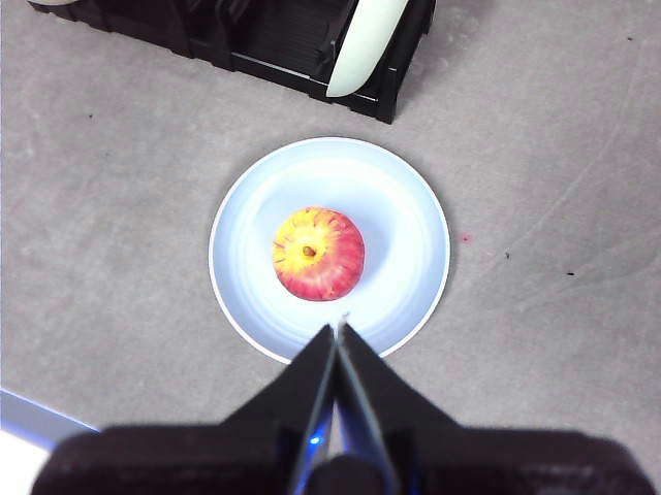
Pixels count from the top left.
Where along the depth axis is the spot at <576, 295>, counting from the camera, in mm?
Looks like 390 mm.
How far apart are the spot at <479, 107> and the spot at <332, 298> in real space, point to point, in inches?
Around 9.3 in, point to point.
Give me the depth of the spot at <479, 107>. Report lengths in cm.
About 43.9 cm.
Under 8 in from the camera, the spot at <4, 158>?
no
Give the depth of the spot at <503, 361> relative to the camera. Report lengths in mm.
380 mm, roughly.
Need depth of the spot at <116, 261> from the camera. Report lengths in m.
Around 0.415 m.
